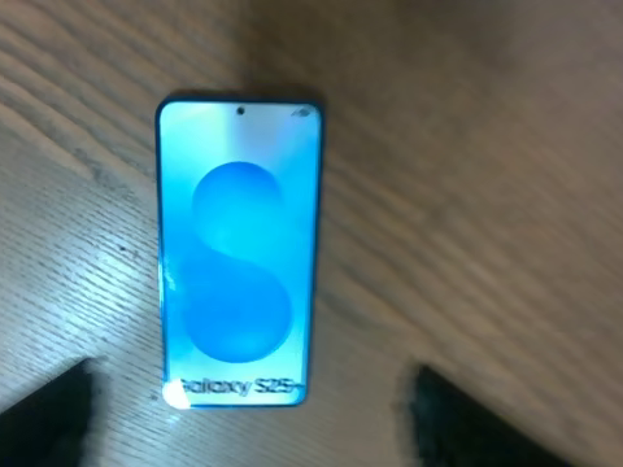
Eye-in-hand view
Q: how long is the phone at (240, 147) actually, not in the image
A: 0.157 m.
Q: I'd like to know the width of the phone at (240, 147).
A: 0.075 m.
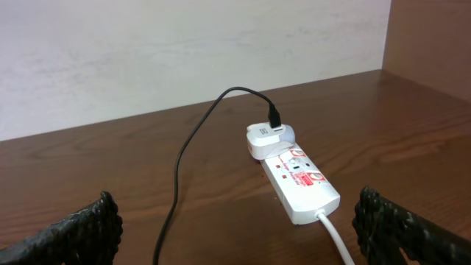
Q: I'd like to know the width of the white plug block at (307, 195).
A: 0.063 m.
